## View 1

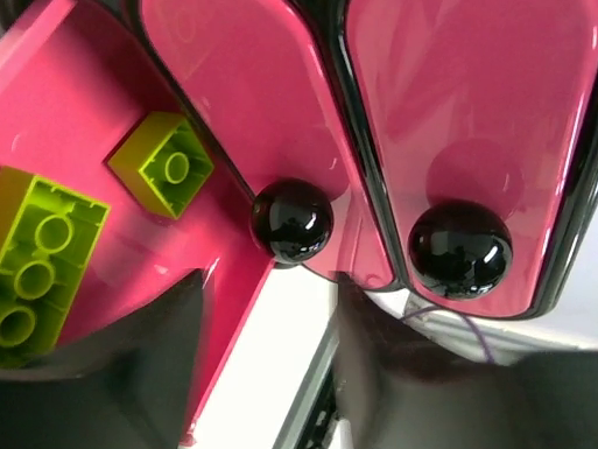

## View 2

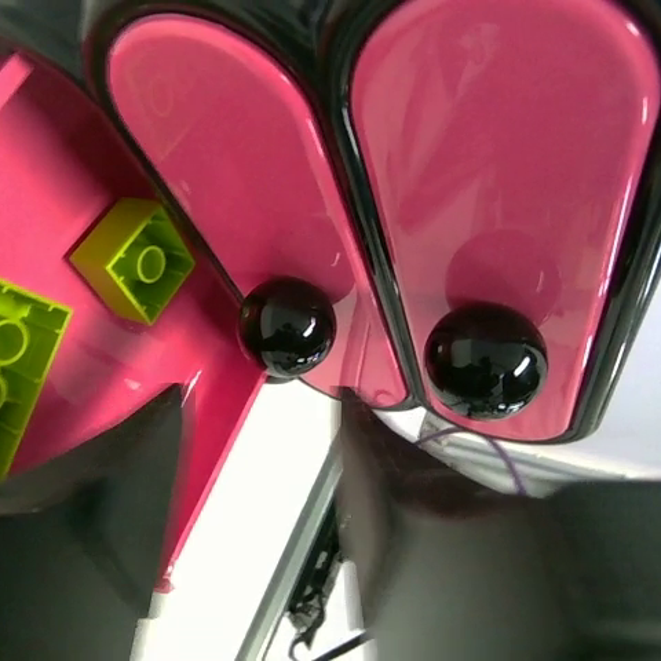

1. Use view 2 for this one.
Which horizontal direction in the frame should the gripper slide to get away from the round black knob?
left
